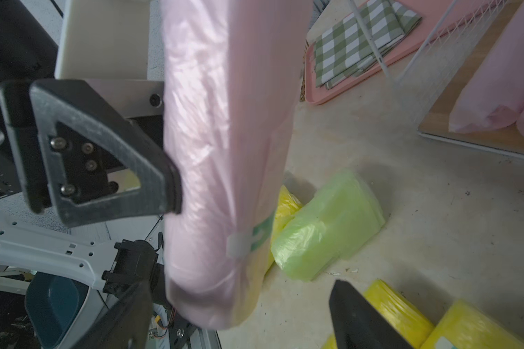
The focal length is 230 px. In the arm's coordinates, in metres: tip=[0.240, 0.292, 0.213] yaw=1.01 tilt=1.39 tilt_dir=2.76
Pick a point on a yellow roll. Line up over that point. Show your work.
Yellow roll: at (465, 329)
Spot straight below the gripper: (244, 286)
Gap right in the image ≈ 0.048 m
Gap up in the image ≈ 0.006 m (measured parallel to the ground, though from here the point appears below the landing spot)
Image right, in the arm's axes = (cos(yaw), sin(yaw)) = (cos(1.01), sin(1.01)) = (0.532, 0.847)
Image up, in the arm's axes = (-sin(yaw), cos(yaw)) = (-0.847, 0.532)
Move = gap right · image right + gap up · image up = 0.048 · (0.532, 0.847) + 0.006 · (-0.847, 0.532) = (0.020, 0.044) m
Target = tip + move = (0.240, 0.292) + (0.020, 0.044) = (0.260, 0.336) m
Distance to move = √(0.020² + 0.044²) = 0.048 m
Lined up already (within 0.02 m)? 0.048 ≥ 0.02, so no
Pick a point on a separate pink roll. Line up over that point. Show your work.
Separate pink roll: at (507, 60)
Spot straight below the gripper: (244, 286)
Gap right in the image ≈ 0.180 m
Gap up in the image ≈ 0.166 m
Image right, in the arm's axes = (cos(yaw), sin(yaw)) = (cos(1.01), sin(1.01)) = (0.532, 0.847)
Image up, in the arm's axes = (-sin(yaw), cos(yaw)) = (-0.847, 0.532)
Move = gap right · image right + gap up · image up = 0.180 · (0.532, 0.847) + 0.166 · (-0.847, 0.532) = (-0.045, 0.241) m
Target = tip + move = (0.240, 0.292) + (-0.045, 0.241) = (0.195, 0.533) m
Distance to move = √((-0.045)² + 0.241²) = 0.245 m
Lined up already (within 0.02 m)? 0.245 ≥ 0.02, so no
